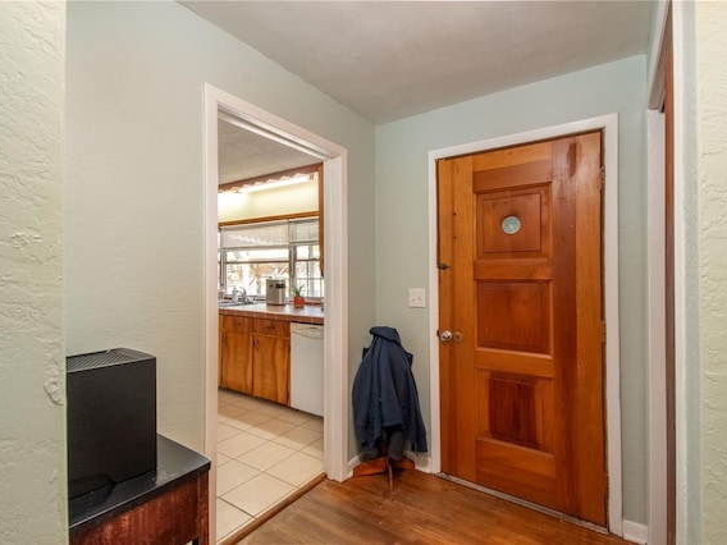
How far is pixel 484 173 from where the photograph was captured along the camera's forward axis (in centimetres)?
206

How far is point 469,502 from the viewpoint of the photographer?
1966 millimetres

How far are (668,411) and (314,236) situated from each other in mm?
3421

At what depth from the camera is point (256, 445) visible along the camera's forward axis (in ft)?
8.87

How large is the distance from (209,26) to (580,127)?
178cm

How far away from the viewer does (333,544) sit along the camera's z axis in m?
1.70

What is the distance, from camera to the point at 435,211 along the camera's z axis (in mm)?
2238

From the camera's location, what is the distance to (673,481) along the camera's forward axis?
112 centimetres

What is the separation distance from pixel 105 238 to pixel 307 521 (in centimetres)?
160

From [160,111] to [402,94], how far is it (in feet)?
4.15

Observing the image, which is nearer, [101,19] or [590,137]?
[101,19]

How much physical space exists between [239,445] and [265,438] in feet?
0.62

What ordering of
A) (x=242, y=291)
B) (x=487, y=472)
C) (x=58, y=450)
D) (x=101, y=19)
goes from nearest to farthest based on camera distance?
1. (x=58, y=450)
2. (x=101, y=19)
3. (x=487, y=472)
4. (x=242, y=291)

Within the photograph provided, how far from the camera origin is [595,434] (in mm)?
1766

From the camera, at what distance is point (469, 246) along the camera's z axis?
212 cm

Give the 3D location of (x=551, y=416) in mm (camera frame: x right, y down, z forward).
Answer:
(995, 762, 1888)

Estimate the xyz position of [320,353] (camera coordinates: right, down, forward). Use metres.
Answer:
(-0.35, 0.67, 3.04)

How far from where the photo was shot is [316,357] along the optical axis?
3.05 meters

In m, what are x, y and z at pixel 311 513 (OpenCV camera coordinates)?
(-0.27, 1.26, 1.92)

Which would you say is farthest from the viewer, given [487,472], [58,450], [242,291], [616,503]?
[242,291]

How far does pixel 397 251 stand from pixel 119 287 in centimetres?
155

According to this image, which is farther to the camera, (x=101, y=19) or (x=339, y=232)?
(x=339, y=232)
